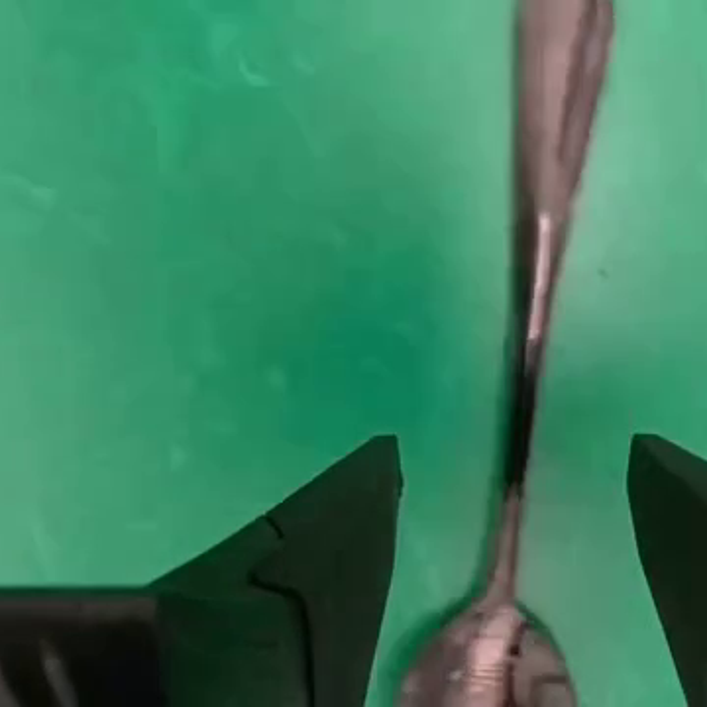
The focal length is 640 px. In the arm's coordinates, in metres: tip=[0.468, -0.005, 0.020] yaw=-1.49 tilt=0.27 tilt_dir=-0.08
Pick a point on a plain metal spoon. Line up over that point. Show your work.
Plain metal spoon: pixel (529, 313)
Where the gripper would land: (494, 440)
Gap right in the picture ≈ 0.006 m
Gap up in the picture ≈ 0.026 m
Picture right, in the arm's axes = (cos(yaw), sin(yaw)) = (cos(-1.49), sin(-1.49)) = (0.081, -0.997)
Picture up, in the arm's axes = (-sin(yaw), cos(yaw)) = (0.997, 0.081)
Move = gap right × picture right + gap up × picture up = 0.006 × (0.081, -0.997) + 0.026 × (0.997, 0.081) = (0.026, -0.004) m
Target = tip + move = (0.468, -0.005) + (0.026, -0.004) = (0.494, -0.009) m
Length of the move = √(0.026² + (-0.004)²) = 0.026 m
Lined up to begin with (within 0.02 m)? 0.026 ≥ 0.02, so no
